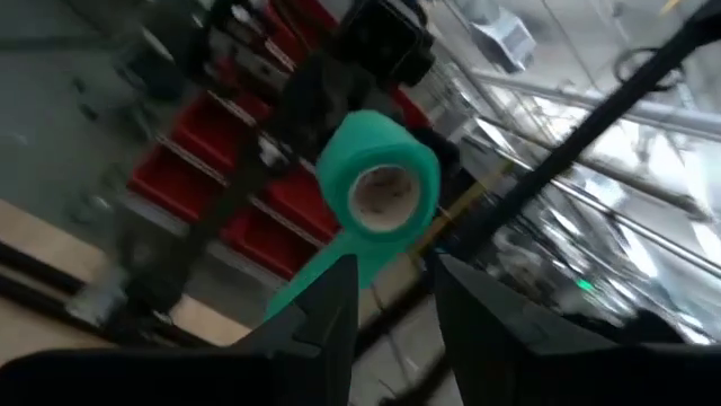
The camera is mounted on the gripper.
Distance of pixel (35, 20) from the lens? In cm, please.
Along the camera's viewing axis, pixel (35, 20) is 297.4 centimetres out.

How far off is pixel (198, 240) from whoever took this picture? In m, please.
The camera is separated from pixel (198, 240) by 0.584 metres.

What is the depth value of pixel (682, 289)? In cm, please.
The z-distance from the camera to pixel (682, 289) is 428.7 centimetres.

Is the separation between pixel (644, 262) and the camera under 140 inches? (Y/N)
N

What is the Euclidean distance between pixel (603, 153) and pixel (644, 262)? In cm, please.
The vector from pixel (603, 153) to pixel (644, 262) has a length of 177.8 centimetres.

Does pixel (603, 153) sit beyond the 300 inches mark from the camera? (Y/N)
N

